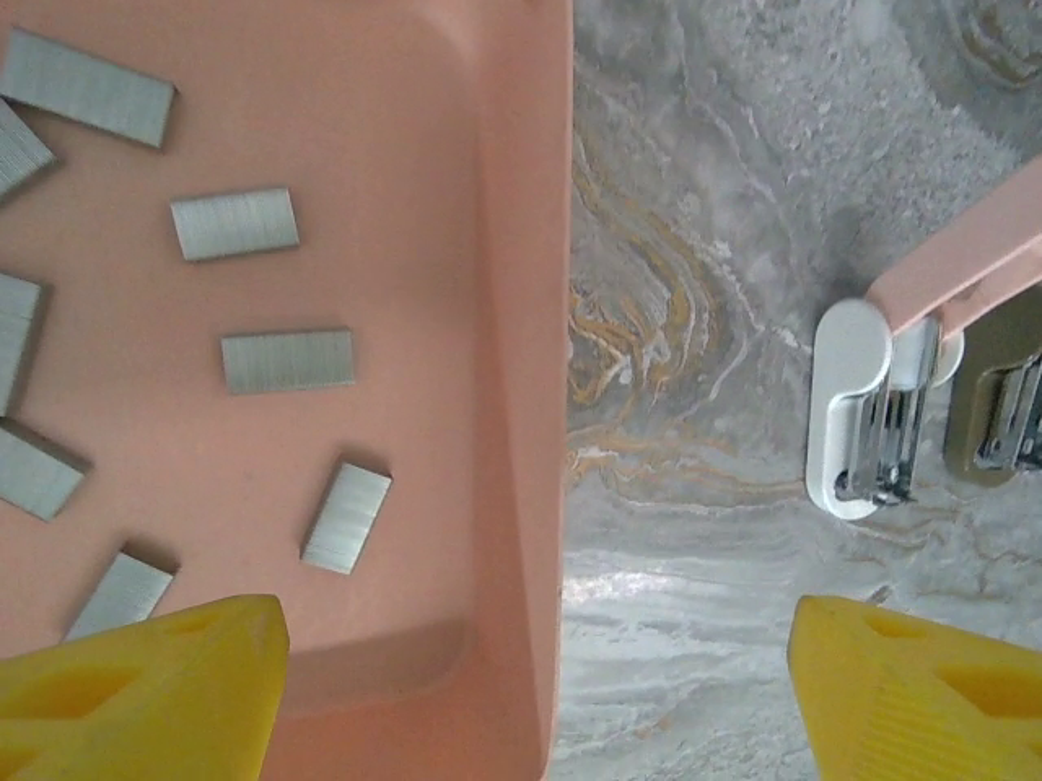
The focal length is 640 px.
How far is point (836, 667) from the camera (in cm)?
8.0
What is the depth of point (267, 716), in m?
0.088
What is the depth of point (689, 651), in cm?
19.2
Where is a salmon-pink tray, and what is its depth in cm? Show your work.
Location: (518, 244)
Endpoints: (28, 390), (564, 390)
Apparent size = 564 - 28 = 536 px
Real size ≈ 10.9 cm
Depth = focal length · real size / apparent size = 640 · 10.9 / 536 = 13.0 cm
